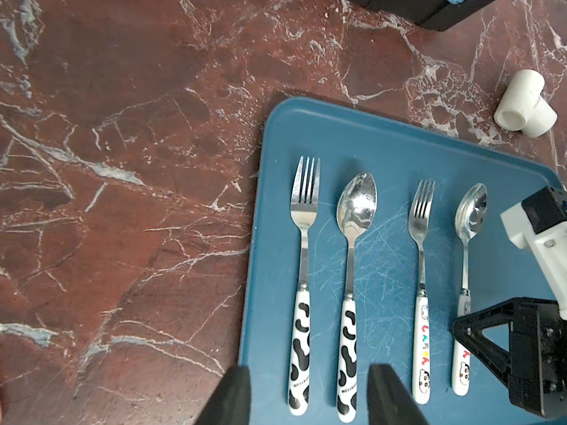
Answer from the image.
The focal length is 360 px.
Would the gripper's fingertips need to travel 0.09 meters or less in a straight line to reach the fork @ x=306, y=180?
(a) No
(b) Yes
a

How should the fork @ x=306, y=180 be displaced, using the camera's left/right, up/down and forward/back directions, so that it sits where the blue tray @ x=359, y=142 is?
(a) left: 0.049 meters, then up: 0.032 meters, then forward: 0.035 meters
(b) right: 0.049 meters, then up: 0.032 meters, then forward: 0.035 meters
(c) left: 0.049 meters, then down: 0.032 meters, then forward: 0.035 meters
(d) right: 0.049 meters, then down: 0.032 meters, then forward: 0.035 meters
b

